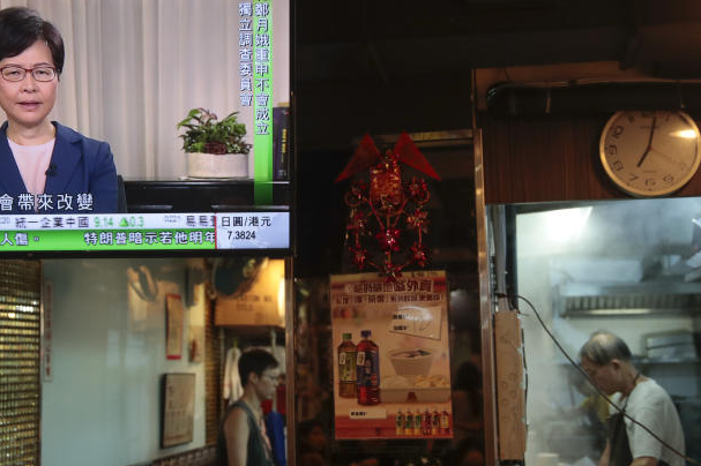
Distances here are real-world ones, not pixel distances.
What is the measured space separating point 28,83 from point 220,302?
5499 mm

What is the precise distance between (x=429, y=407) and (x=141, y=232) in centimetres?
143

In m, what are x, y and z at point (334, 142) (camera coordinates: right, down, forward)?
(-0.07, -0.39, 4.04)

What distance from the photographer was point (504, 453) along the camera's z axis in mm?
3980

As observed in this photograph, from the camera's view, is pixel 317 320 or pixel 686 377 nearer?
pixel 317 320

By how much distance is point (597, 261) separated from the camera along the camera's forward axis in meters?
6.34

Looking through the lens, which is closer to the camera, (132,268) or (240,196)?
(240,196)

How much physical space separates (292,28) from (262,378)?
3.82m

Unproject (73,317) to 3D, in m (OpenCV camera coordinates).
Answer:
(-1.71, 0.53, 5.75)

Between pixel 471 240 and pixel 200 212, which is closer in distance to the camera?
pixel 200 212

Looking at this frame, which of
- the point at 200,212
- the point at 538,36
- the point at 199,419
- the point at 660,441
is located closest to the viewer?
the point at 200,212

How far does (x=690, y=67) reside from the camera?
3979 millimetres

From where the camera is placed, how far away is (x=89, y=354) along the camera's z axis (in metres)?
5.90

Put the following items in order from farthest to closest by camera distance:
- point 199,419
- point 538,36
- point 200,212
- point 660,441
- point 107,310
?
1. point 199,419
2. point 107,310
3. point 660,441
4. point 538,36
5. point 200,212

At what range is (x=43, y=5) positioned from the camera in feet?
10.0

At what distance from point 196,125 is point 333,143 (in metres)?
1.04

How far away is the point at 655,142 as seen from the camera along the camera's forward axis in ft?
13.4

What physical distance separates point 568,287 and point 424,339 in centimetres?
278

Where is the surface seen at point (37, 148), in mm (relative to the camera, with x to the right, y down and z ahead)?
(-1023, -278, 3030)

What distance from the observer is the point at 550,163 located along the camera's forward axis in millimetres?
4177

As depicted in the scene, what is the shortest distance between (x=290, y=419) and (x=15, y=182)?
1541mm

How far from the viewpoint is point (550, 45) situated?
3.82 m

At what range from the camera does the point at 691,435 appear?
6.51m
